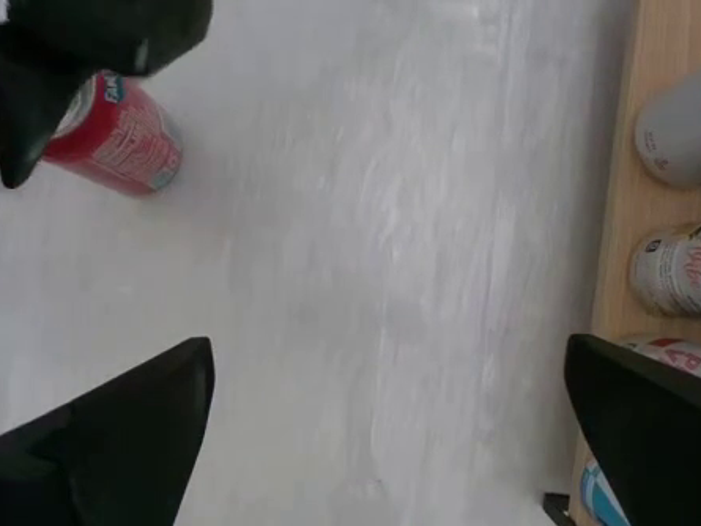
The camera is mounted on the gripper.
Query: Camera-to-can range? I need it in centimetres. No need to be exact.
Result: 27 centimeters
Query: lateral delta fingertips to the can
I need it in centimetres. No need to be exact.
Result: left 12 centimeters
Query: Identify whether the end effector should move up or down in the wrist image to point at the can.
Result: up
